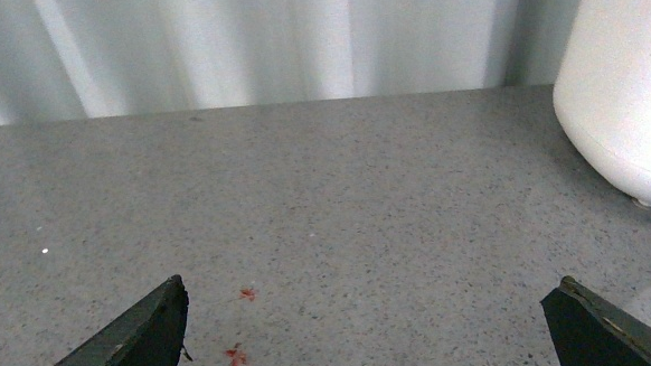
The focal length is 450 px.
Query: how far is the hand from the white machine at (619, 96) at the finger tips
(in m)
Result: 0.294m
